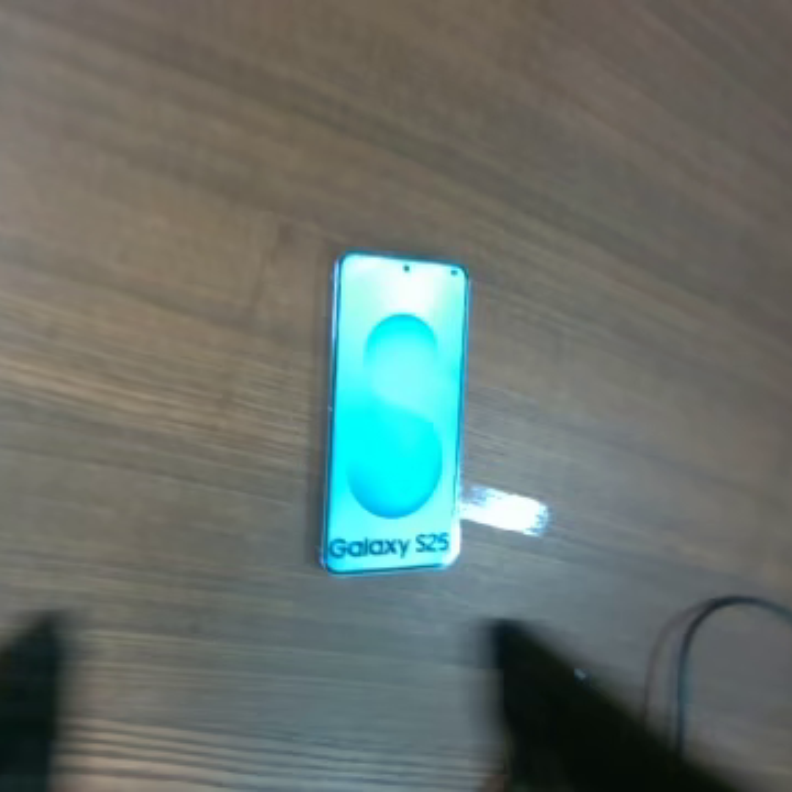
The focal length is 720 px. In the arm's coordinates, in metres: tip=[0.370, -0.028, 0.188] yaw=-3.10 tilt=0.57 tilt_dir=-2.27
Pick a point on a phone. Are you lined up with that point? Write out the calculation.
Phone: at (397, 295)
Where the gripper would land: (83, 460)
Gap right in the image ≈ 0.141 m
Gap up in the image ≈ 0.070 m
Image right, in the arm's axes = (cos(yaw), sin(yaw)) = (cos(-3.10), sin(-3.10)) = (-0.999, -0.042)
Image up, in the arm's axes = (-sin(yaw), cos(yaw)) = (0.042, -0.999)
Move = gap right × image right + gap up × image up = 0.141 × (-0.999, -0.042) + 0.070 × (0.042, -0.999) = (-0.138, -0.076) m
New position = tip + move = (0.370, -0.028) + (-0.138, -0.076) = (0.232, -0.104) m
Length of the move = √((-0.138)² + (-0.076)²) = 0.158 m
Lined up (within 0.02 m)? 0.158 ≥ 0.02, so no
